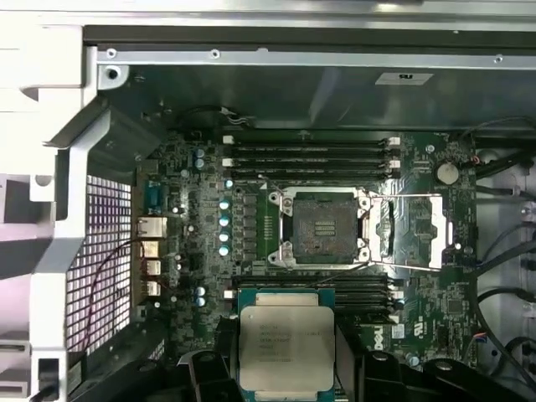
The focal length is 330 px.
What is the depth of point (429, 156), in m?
0.31
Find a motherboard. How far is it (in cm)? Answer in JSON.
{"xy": [266, 208], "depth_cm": 30.8}
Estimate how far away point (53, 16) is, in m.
0.15
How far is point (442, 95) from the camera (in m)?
0.22
